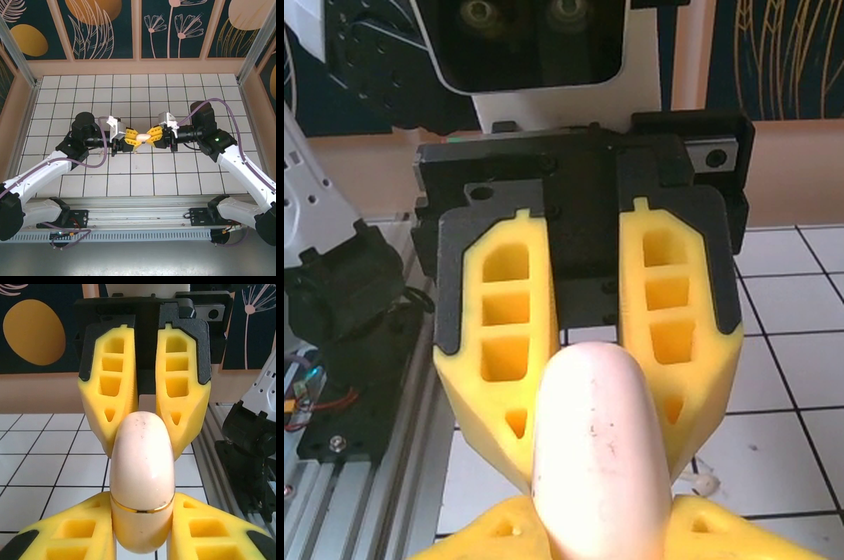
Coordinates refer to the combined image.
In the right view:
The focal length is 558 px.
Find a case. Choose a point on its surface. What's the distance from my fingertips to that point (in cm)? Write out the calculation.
Where the fingertips would meet: pixel (607, 534), depth ≈ 9.3 cm
Case: pixel (595, 464), depth ≈ 8.3 cm
Ahead = object depth − fingertip depth = 8.3 − 9.3 = -1.0 cm
Right of the fingertips ≈ -0.2 cm
Down from the fingertips ≈ -1.4 cm
Distance = √(ahead² + right² + down²) = √((-1.0)² + (-0.2)² + (-1.4)²) = 1.7 cm
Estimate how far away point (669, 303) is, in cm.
13.1
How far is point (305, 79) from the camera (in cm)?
64.8
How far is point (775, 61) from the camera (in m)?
0.67
